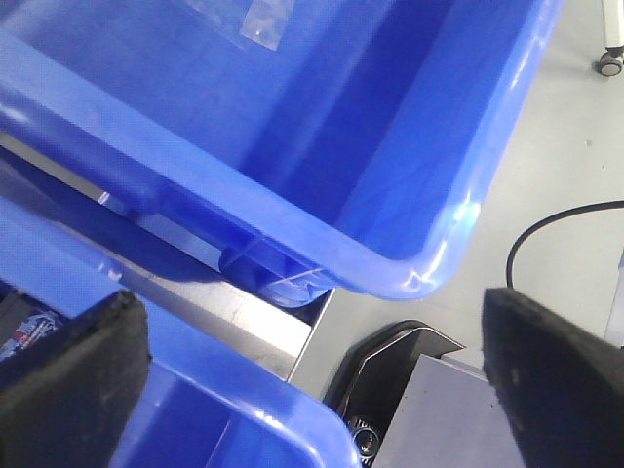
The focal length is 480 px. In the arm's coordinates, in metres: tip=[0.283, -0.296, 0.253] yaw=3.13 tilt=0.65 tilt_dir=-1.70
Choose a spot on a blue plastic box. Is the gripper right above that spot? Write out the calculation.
Blue plastic box: pixel (319, 140)
Going straight down, the gripper lands at: (274, 353)
Gap right in the image ≈ 0.026 m
Gap up in the image ≈ 0.146 m
Image right, in the arm's axes = (cos(yaw), sin(yaw)) = (cos(3.13), sin(3.13)) = (-1.000, 0.012)
Image up, in the arm's axes = (-sin(yaw), cos(yaw)) = (-0.012, -1.000)
Move = gap right · image right + gap up · image up = 0.026 · (-1.000, 0.012) + 0.146 · (-0.012, -1.000) = (-0.028, -0.146) m
Goal = tip + move = (0.283, -0.296) + (-0.028, -0.146) = (0.255, -0.442) m
Length of the move = √((-0.028)² + (-0.146)²) = 0.149 m
Lined up (within 0.02 m)? 0.149 ≥ 0.02, so no
